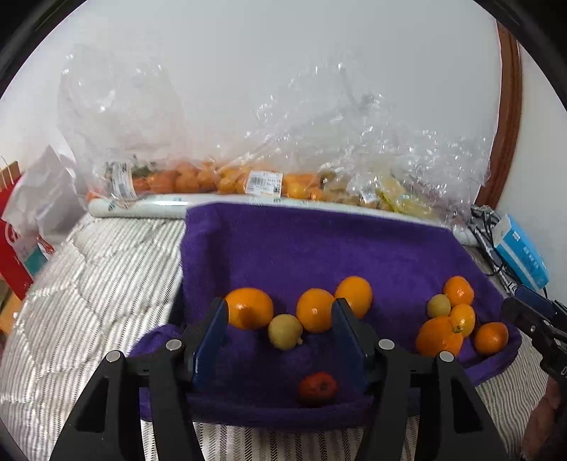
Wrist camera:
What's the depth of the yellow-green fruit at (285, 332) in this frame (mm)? Its depth is about 141 mm.
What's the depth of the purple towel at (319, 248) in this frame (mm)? Its depth is about 238 mm.
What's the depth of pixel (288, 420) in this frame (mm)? Its depth is about 86 mm.
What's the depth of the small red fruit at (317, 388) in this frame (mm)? Its depth is about 109 mm.
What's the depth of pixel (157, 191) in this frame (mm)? Its depth is about 269 mm.
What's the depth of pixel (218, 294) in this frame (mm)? Its depth is about 168 mm.
